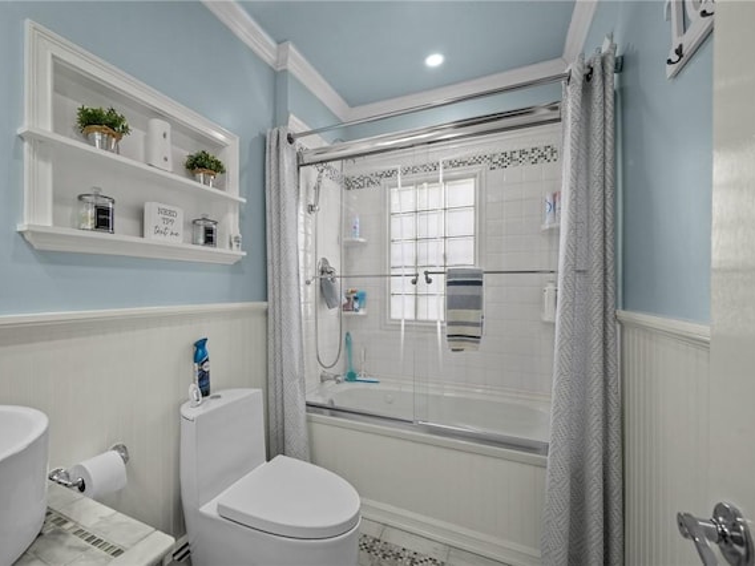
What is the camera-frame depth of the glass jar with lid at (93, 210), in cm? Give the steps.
Edges: (96, 188), (96, 231)
True size across the line of sight ≈ 14.5 cm
Size in pixels = 231 - 188 = 43 px
Focal length ≈ 360 px
Depth = focal length * true size / size in pixels = 360 * 14.5 / 43 = 121.4 cm
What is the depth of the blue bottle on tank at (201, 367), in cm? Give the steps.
Edges: (200, 338), (203, 397)
True size across the line of sight ≈ 25.8 cm
Size in pixels = sqrt((203 - 200)^2 + (397 - 338)^2) = 59 px
Depth = focal length * true size / size in pixels = 360 * 25.8 / 59 = 157.4 cm
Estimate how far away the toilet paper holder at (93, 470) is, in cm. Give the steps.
Edges: (48, 479), (127, 448)
True size across the line of sight ≈ 25.0 cm
Size in pixels = sqrt((127 - 48)^2 + (479 - 448)^2) = 85 px
Depth = focal length * true size / size in pixels = 360 * 25.0 / 85 = 105.9 cm
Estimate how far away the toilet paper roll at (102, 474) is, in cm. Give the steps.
Edges: (70, 476), (122, 455)
True size across the line of sight ≈ 17.8 cm
Size in pixels = sqrt((122 - 70)^2 + (476 - 455)^2) = 56 px
Depth = focal length * true size / size in pixels = 360 * 17.8 / 56 = 114.4 cm
